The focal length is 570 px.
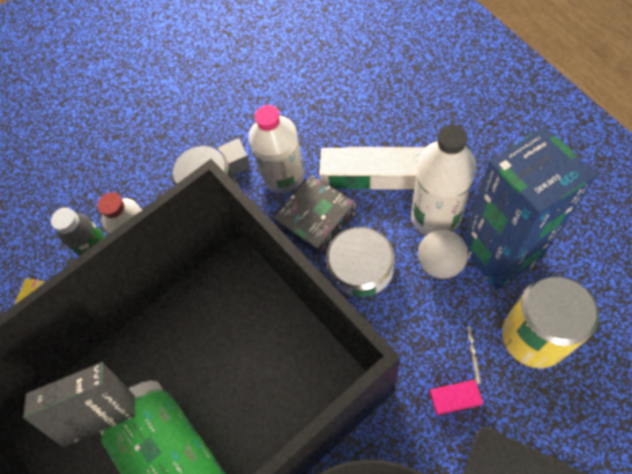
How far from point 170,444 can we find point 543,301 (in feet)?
1.35

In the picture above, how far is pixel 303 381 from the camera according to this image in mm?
683

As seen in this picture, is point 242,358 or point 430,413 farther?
point 242,358

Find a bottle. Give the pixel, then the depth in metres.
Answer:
(443, 181), 0.630 metres

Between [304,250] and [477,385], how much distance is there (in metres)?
0.27

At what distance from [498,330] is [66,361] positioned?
532 millimetres

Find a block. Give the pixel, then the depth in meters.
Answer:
(455, 397), 0.649 meters

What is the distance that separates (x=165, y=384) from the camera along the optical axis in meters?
0.70

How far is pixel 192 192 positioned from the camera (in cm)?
63.5

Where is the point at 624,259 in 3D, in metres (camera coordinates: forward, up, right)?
(0.715, -0.028, 0.379)

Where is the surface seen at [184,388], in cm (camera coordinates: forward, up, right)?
(69.2, -18.5, -16.2)

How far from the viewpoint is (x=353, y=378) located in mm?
680

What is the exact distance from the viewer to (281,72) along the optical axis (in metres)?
0.90

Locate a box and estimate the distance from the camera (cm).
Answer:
[370, 168], 76.1 cm

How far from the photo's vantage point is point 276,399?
0.68 metres

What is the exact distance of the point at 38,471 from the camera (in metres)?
0.67

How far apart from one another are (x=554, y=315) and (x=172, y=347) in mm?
447

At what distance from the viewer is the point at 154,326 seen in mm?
730
